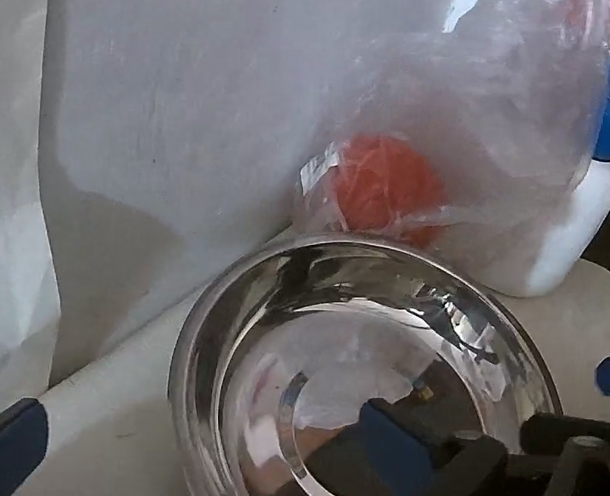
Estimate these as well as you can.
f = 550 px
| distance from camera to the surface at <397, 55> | 0.232 meters. |
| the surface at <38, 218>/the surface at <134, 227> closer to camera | The surface at <38, 218>. |
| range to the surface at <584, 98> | 0.215 meters. |
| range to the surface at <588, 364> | 0.298 meters. |
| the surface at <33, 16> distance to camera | 0.109 meters. |
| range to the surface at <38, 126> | 0.130 meters. |
